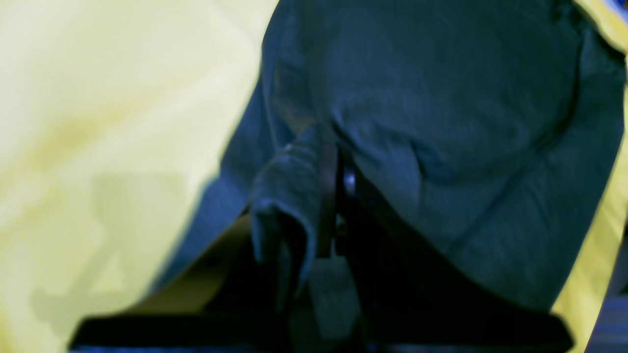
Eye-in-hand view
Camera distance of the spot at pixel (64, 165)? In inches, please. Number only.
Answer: 5.2
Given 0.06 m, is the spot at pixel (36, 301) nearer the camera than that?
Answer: no
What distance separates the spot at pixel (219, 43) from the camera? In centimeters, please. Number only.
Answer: 18.9
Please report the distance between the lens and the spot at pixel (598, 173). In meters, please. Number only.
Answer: 0.225
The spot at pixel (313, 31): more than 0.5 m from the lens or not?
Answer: no
